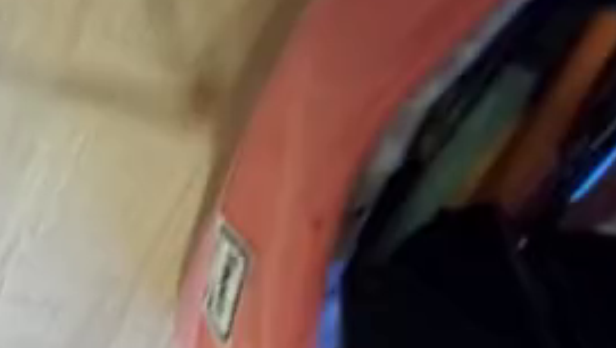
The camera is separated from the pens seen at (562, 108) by 21.7 cm.
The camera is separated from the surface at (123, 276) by 27.9 cm.
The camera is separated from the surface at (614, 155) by 19.0 cm.
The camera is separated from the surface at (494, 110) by 22.4 cm.
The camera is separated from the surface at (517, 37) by 21.3 cm.
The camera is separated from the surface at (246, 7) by 23.8 cm.
